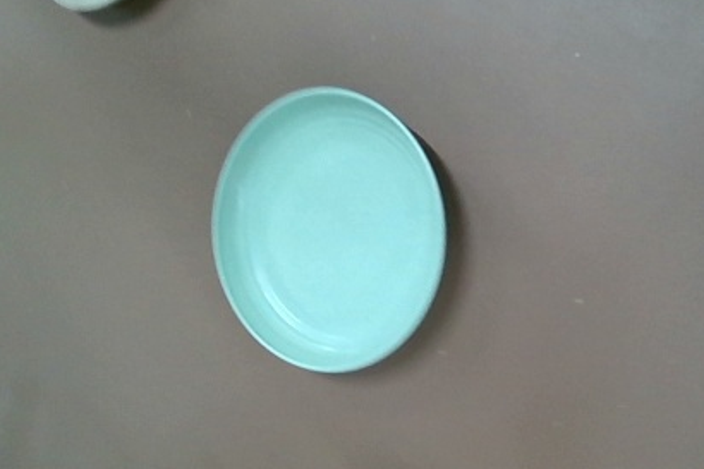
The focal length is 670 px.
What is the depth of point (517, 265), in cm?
42.9
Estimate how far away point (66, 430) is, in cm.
65.5
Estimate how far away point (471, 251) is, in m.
0.443
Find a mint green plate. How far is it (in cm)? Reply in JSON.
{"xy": [330, 229], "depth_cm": 48.8}
